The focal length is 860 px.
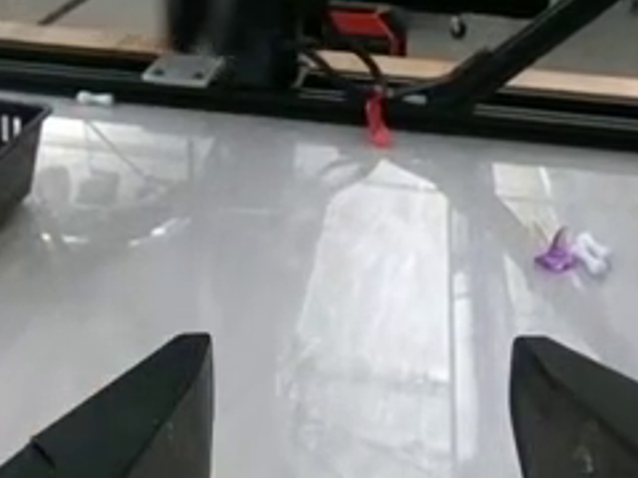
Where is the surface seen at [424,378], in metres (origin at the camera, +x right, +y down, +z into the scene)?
(0.045, 0.060, 0.375)

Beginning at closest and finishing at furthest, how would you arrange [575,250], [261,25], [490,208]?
1. [261,25]
2. [575,250]
3. [490,208]

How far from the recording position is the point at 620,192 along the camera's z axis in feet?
1.820

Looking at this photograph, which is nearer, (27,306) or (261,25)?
(261,25)

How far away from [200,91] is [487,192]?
22.4 cm

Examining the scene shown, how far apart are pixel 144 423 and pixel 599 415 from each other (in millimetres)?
43

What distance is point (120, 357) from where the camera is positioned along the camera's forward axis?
372 mm

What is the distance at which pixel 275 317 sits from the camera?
407mm

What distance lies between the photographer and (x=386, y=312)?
419 mm

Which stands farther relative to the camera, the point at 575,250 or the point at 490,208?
the point at 490,208

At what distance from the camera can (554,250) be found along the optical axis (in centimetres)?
48.1

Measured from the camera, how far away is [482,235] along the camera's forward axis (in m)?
0.494

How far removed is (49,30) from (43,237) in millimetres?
363

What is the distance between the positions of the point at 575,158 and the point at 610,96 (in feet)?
0.326

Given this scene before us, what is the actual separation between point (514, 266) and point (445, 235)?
46mm

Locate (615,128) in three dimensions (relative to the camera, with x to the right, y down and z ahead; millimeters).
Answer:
(209, -78, 614)

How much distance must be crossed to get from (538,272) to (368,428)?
0.163 meters

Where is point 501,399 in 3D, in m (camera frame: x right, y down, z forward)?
(0.076, 0.068, 0.367)

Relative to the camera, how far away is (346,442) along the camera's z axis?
0.338 m

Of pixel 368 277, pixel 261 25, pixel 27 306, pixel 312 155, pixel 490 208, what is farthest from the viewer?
pixel 312 155

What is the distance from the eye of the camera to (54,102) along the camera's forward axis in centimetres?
62.3

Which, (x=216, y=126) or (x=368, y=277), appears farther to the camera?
(x=216, y=126)

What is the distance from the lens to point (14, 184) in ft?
1.491
